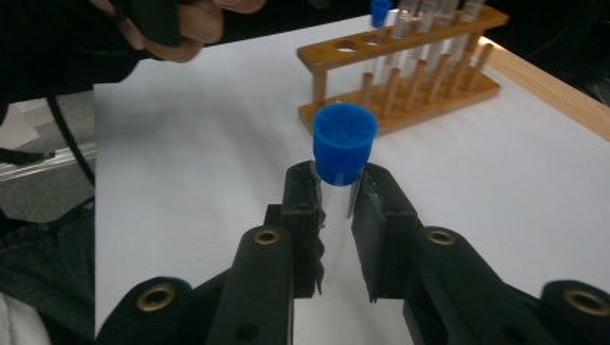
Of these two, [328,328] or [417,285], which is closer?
[417,285]

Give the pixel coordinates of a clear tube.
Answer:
(335, 204)

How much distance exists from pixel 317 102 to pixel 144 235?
205 millimetres

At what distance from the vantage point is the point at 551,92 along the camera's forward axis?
418mm

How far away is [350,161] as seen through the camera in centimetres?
6.9

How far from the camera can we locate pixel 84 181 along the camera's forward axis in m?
1.16

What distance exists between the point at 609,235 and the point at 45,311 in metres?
0.47

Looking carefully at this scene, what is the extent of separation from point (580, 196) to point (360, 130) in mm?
325

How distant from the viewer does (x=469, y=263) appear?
63mm

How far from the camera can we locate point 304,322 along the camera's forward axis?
21.5 cm

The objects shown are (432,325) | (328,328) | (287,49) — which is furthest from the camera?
(287,49)

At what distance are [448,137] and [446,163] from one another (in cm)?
3.9

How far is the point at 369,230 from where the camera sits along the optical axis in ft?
0.28

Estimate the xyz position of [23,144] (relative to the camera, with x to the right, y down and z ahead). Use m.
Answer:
(-1.173, -0.120, 1.298)

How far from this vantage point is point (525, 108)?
14.39 inches

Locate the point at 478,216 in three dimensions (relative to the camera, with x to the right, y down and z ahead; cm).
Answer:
(15.2, 3.8, 27.0)

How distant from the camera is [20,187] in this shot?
114.2 centimetres

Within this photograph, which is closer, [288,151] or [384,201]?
[384,201]
